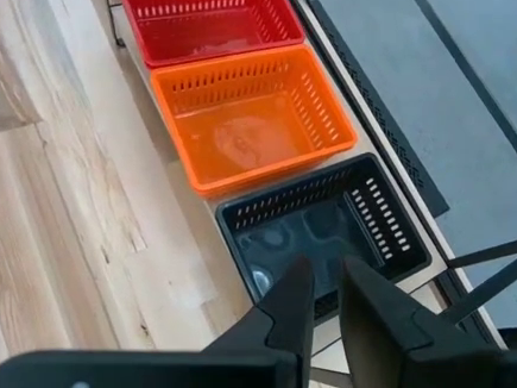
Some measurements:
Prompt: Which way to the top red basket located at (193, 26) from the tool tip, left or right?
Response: left

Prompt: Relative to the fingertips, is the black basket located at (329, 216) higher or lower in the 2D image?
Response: higher

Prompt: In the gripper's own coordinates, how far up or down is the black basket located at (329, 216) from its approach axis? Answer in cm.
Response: down: 8.6 cm

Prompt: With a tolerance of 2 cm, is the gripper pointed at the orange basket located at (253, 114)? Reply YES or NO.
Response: NO

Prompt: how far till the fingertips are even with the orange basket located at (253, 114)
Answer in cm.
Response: roughly 30.5 cm

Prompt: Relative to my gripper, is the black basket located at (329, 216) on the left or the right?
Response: right

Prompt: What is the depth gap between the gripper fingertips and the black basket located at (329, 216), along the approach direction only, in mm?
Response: roughly 257 mm

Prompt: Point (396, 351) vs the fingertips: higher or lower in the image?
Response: lower

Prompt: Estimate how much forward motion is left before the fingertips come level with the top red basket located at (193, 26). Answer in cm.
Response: roughly 36.7 cm

